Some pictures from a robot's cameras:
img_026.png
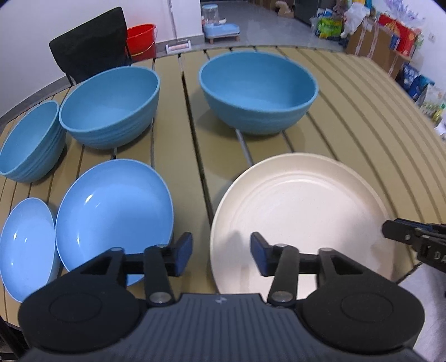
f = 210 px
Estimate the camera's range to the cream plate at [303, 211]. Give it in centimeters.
Approx. 20.3 cm.
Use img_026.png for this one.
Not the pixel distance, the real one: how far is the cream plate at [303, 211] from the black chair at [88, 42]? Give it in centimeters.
Approx. 99.7 cm.
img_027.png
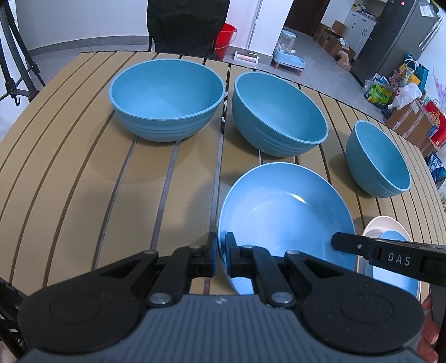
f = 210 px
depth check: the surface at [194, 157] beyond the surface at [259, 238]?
Yes.
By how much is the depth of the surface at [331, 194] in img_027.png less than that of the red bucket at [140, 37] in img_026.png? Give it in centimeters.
85.0 cm.
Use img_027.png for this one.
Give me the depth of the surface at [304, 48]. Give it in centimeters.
Approx. 229.7 cm.
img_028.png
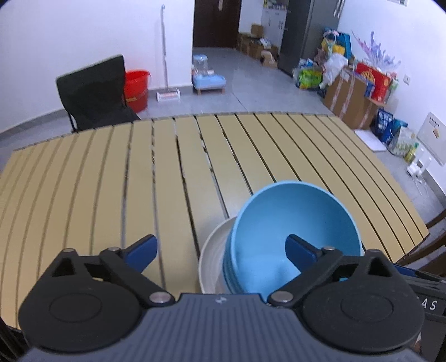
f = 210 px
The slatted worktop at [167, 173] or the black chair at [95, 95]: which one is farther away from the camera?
The black chair.
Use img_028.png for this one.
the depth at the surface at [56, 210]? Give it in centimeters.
Approx. 31.5 cm.
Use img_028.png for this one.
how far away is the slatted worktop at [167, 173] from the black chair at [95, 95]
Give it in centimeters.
Approx. 77.3 cm.
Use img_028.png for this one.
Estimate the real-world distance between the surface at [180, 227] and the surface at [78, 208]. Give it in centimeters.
Approx. 20.9 cm.
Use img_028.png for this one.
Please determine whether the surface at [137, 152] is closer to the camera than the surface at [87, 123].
Yes.
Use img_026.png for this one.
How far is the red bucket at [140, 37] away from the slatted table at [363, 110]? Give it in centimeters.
Approx. 137.9 cm.
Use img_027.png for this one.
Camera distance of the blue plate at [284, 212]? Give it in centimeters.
Approx. 20.1 cm.
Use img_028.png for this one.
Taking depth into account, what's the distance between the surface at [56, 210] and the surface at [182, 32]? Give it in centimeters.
Approx. 161.5 cm.
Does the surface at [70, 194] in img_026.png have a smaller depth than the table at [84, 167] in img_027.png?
Yes.
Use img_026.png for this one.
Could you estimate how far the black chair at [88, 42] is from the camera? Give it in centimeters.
Approx. 59.1 cm.
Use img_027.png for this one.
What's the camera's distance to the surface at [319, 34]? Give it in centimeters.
Approx. 271.9 cm.
